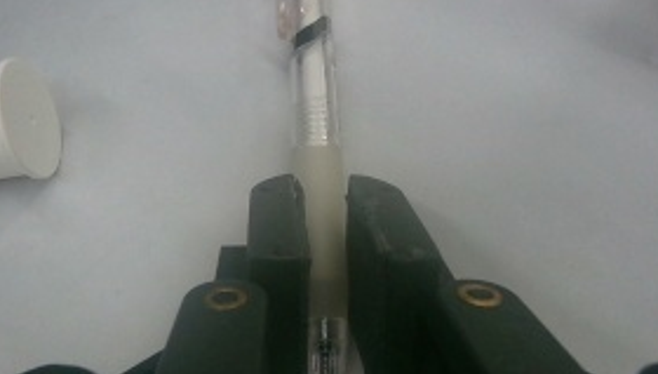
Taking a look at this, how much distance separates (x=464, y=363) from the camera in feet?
0.217

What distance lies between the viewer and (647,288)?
0.109 m

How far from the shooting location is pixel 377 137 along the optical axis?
0.127m

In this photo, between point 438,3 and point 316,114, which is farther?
point 438,3

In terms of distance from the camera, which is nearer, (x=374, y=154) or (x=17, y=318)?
(x=17, y=318)

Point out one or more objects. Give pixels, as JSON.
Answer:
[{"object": "clear pen", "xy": [313, 118]}]

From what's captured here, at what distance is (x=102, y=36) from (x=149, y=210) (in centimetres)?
6.1

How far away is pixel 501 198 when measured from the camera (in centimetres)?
11.9

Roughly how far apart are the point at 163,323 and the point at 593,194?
0.325ft

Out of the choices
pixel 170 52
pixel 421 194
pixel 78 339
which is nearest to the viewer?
pixel 78 339

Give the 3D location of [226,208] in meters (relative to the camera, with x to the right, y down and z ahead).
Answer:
(-0.023, 0.005, 0.116)

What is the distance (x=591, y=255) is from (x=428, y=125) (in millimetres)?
46

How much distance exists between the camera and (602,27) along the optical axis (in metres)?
0.148

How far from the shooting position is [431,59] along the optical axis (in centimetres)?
14.1

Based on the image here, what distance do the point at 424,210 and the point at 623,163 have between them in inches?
1.93

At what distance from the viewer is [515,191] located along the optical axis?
0.120 metres

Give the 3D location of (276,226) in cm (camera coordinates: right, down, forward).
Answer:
(-0.9, 0.7, 8.5)

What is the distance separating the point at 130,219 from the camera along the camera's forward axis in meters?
0.113
